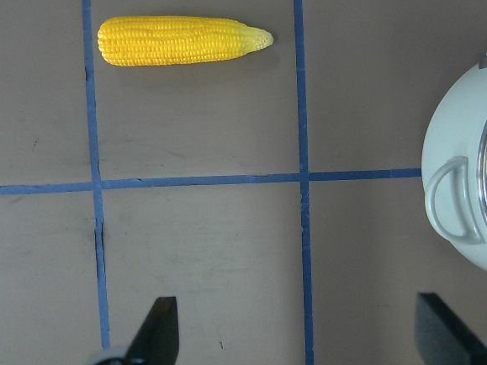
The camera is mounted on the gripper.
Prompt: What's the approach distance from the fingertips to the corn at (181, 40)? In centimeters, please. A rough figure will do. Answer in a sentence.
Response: The fingertips would draw even with the corn at (181, 40) after a forward move of 26 centimeters.

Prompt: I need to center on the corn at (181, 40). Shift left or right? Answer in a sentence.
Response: To reach the corn at (181, 40), the hand has to go left.

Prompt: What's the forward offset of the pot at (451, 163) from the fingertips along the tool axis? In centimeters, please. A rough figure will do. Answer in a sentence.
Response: For the fingertips to be even with the pot at (451, 163), the arm must advance 17 centimeters.

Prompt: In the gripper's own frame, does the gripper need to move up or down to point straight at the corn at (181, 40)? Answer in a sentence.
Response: To aim directly at the corn at (181, 40), the end effector must shift, in its own frame, up.

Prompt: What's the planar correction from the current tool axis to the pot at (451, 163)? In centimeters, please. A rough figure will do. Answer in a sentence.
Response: Aligning the claw with the pot at (451, 163) in the tool frame takes 15 centimeters to the right and 4 centimeters up.

